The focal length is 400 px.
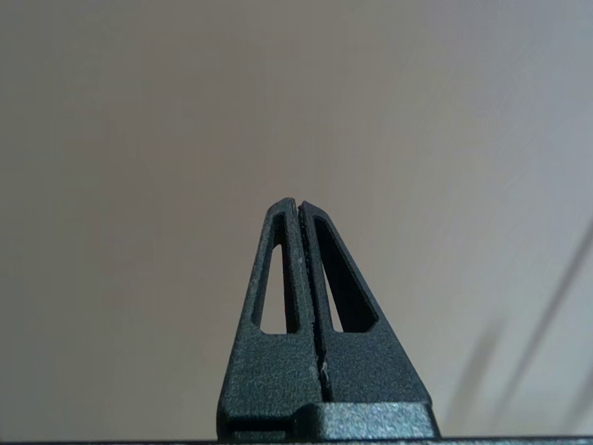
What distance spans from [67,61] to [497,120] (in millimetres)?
382

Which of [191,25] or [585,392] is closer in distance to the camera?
[191,25]

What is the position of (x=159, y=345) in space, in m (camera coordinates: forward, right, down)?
(0.495, -0.174, 0.157)

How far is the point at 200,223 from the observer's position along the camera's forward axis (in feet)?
1.35

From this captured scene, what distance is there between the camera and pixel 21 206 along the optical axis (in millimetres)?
386

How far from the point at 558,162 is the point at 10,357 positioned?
2.213ft

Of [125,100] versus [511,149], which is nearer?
[125,100]

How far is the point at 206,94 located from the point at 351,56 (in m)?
0.13

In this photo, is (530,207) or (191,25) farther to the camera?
(530,207)

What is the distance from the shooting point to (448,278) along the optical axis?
47.5cm

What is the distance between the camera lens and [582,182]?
0.42m

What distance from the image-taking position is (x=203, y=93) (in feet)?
1.14

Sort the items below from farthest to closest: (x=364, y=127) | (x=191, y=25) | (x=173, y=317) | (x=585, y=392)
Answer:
(x=585, y=392)
(x=173, y=317)
(x=364, y=127)
(x=191, y=25)

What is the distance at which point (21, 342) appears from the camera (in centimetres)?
47.9

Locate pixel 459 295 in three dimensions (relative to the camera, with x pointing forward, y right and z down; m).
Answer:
(0.491, 0.191, 0.087)

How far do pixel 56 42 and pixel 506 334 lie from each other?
59.0 cm

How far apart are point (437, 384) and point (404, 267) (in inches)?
8.72

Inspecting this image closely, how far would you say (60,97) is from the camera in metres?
0.34

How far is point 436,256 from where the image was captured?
1.503ft

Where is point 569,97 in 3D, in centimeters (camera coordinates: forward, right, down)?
(37.7, 24.0, -11.0)

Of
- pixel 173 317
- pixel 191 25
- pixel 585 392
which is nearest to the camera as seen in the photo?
pixel 191 25

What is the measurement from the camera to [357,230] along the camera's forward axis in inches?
17.00

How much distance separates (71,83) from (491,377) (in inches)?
24.42
